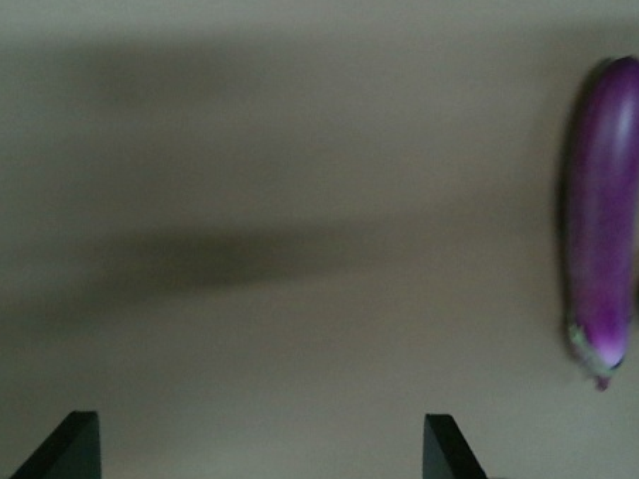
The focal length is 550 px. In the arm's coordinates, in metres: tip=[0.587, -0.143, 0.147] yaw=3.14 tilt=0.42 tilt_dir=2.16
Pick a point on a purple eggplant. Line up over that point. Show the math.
Purple eggplant: pixel (610, 130)
Spot straight below the gripper: (210, 221)
Offset right in the image ~ 0.228 m
Offset up in the image ~ 0.036 m
Image right, in the arm's axes = (cos(yaw), sin(yaw)) = (cos(3.14), sin(3.14)) = (-1.000, 0.002)
Image up, in the arm's axes = (-sin(yaw), cos(yaw)) = (-0.002, -1.000)
Move = offset right * image right + offset up * image up = 0.228 * (-1.000, 0.002) + 0.036 * (-0.002, -1.000) = (-0.228, -0.036) m
Target = tip + move = (0.587, -0.143) + (-0.228, -0.036) = (0.359, -0.179) m
Distance to move = sqrt((-0.228)**2 + (-0.036)**2) = 0.231 m
Lined up before the move (within 0.02 m)? 0.231 >= 0.02, so no
